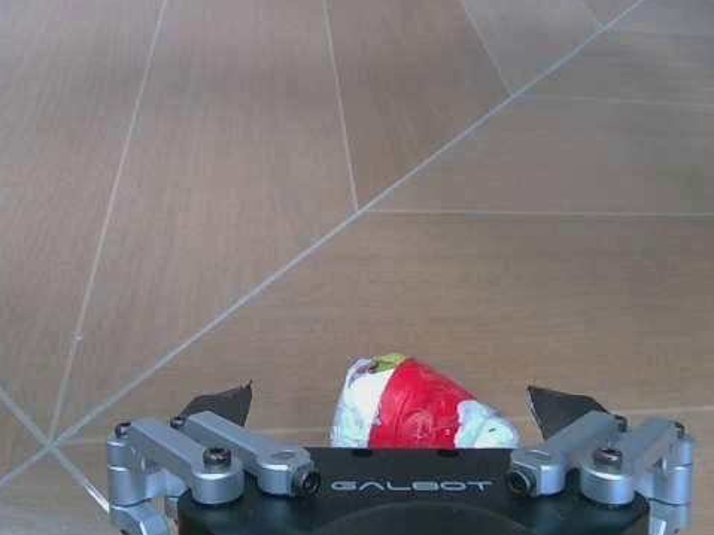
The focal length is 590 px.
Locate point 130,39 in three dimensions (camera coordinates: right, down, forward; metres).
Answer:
(-0.179, -0.180, 0.460)

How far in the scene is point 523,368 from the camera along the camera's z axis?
287 millimetres

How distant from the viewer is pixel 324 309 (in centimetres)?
29.8

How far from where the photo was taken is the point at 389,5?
0.559 meters

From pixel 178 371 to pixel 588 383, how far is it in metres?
0.195

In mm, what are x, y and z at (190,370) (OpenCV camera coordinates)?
(-76, 47, 265)

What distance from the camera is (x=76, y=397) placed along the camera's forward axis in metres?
0.250

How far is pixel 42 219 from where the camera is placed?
318 millimetres

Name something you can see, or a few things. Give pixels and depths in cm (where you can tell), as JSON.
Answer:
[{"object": "red-and-white wrapper", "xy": [419, 412]}, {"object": "floor", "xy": [340, 125], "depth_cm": 41.1}]

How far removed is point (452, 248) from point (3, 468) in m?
0.240

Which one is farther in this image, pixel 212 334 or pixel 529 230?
pixel 529 230

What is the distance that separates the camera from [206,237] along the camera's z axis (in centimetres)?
32.3

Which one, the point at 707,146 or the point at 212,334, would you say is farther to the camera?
the point at 707,146

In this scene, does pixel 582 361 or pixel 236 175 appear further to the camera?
pixel 236 175

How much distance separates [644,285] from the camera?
336mm

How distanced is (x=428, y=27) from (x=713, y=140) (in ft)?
0.853

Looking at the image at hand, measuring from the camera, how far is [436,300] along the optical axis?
12.21 inches

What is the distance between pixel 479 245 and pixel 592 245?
73 mm
